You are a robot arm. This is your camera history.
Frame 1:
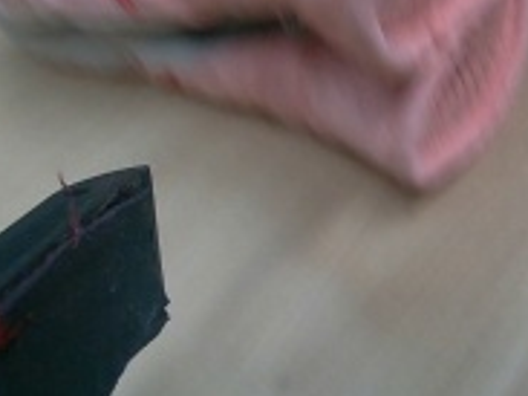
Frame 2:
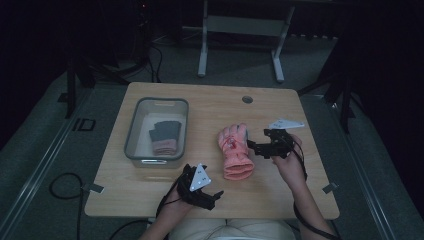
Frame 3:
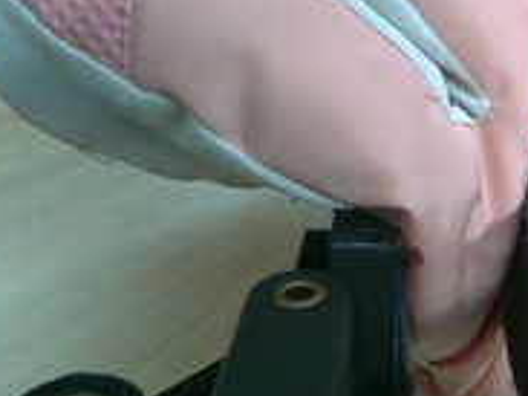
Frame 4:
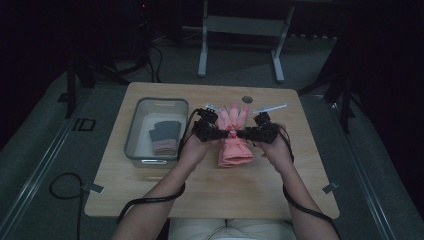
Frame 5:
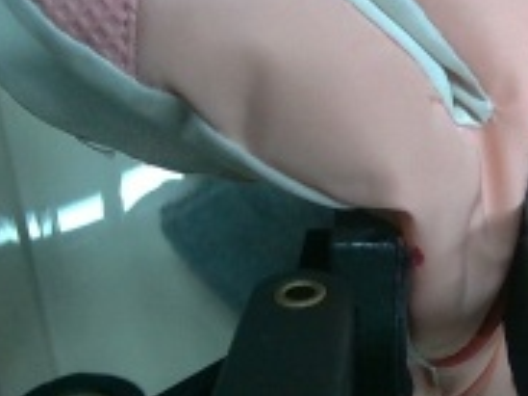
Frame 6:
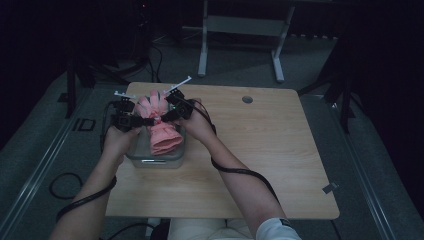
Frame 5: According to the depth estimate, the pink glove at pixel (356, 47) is 0.07 meters from the camera.
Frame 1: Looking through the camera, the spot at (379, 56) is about 0.15 meters away.
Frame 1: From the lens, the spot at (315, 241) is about 0.18 meters away.
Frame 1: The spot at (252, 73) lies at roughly 0.20 meters from the camera.
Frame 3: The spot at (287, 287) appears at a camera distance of 0.07 meters.
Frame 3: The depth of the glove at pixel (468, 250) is 0.08 meters.
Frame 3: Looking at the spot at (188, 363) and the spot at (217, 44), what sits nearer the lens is the spot at (217, 44).
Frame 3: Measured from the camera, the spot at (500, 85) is 0.08 meters away.
